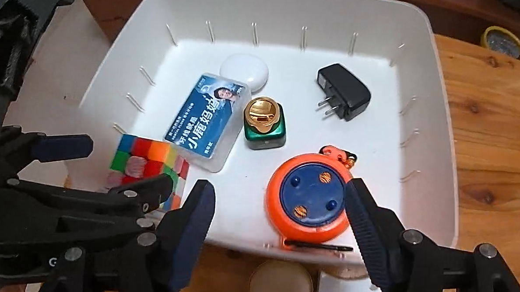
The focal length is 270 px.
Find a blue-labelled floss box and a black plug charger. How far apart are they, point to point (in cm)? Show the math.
Blue-labelled floss box: at (211, 120), depth: about 24.1 cm
Black plug charger: at (342, 90), depth: about 26.3 cm
Offset across the image: about 12.8 cm
Depth offset = 26.3 - 24.1 = 2.2 cm
Total distance = sqrt(offset across the image^2 + depth offset^2) = sqrt(12.8^2 + 2.2^2) = 13.0 cm
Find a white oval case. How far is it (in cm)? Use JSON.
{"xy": [244, 68], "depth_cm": 28.6}
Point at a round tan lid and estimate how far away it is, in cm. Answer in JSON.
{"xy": [281, 287], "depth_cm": 18.6}
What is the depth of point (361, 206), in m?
0.095
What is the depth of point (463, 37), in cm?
94.8
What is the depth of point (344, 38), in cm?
29.7
